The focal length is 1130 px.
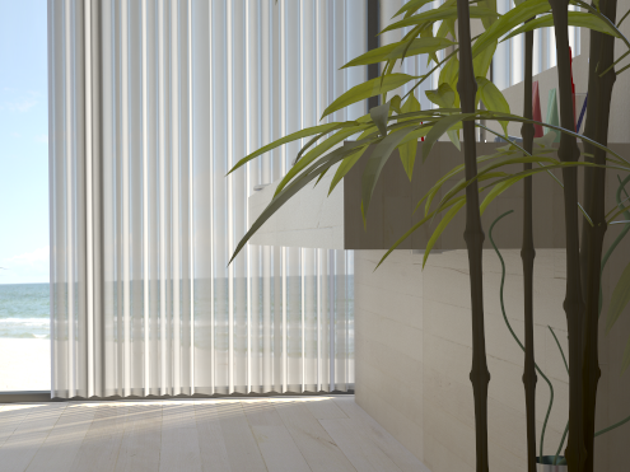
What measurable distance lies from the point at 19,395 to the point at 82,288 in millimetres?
481

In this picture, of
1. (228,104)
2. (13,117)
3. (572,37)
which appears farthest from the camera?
(13,117)

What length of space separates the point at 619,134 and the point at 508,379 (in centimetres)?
55

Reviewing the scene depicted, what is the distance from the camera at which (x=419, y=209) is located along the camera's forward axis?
6.01 feet

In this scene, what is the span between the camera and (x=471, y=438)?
8.39ft

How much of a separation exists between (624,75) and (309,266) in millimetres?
2413

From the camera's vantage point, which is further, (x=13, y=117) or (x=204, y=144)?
(x=13, y=117)

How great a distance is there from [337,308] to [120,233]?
87 centimetres

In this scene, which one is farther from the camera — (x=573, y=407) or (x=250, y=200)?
(x=250, y=200)

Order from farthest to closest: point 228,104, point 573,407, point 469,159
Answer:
1. point 228,104
2. point 573,407
3. point 469,159

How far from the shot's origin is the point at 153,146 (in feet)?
14.0

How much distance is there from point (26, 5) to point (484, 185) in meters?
13.4

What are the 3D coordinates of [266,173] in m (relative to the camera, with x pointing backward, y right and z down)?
(-4.32, -0.18, -0.24)

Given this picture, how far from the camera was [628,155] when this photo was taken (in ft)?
6.15

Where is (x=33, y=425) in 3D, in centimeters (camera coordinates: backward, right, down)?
(-377, -94, 63)

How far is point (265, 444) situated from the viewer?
338cm

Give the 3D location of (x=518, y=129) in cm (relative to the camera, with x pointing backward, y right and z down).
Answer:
(-265, 48, -25)

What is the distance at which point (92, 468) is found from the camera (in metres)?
3.04

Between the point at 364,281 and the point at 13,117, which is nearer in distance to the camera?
the point at 364,281

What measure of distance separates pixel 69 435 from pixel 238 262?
1032 mm

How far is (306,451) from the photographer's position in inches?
129

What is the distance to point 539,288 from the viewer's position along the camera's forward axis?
208 cm

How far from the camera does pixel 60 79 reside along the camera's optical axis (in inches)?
165
